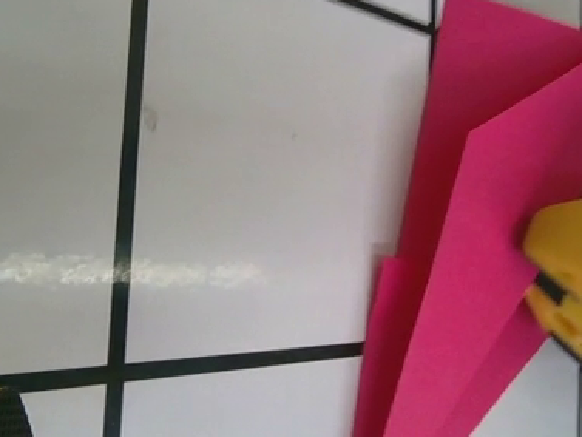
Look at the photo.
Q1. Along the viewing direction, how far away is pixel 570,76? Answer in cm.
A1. 19.0 cm

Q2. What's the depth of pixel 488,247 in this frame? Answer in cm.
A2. 17.8 cm

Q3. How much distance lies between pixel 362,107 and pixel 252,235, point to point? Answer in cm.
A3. 5.3 cm

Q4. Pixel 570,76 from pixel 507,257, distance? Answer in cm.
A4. 6.3 cm

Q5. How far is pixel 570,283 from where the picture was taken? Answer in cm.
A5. 16.6 cm

